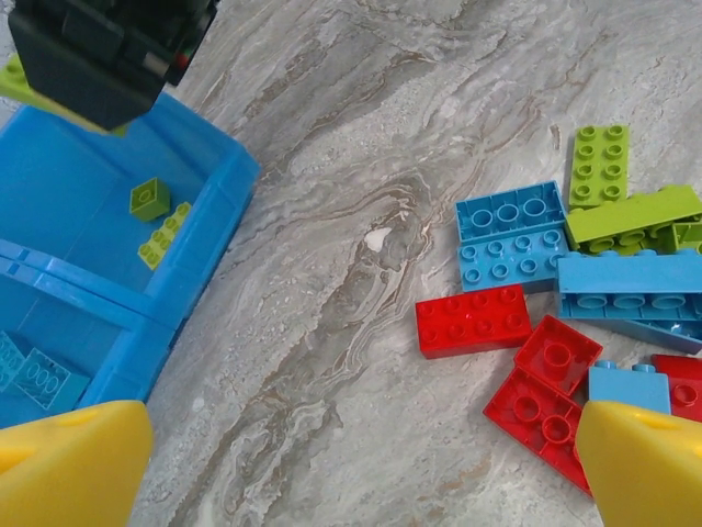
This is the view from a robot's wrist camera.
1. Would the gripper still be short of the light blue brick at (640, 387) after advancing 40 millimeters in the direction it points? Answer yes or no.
yes
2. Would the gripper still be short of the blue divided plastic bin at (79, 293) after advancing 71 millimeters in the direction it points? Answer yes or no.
yes
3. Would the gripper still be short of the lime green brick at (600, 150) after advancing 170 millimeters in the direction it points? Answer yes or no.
yes
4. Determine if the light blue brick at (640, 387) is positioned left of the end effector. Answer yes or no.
no
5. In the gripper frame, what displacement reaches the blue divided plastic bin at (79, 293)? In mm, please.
183 millimeters to the left, 65 millimeters down, 171 millimeters forward
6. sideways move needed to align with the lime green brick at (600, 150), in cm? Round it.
16 centimeters to the right
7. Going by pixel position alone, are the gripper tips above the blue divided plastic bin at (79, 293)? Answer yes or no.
no
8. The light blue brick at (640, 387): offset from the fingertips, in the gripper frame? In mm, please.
127 millimeters to the right, 63 millimeters down, 84 millimeters forward
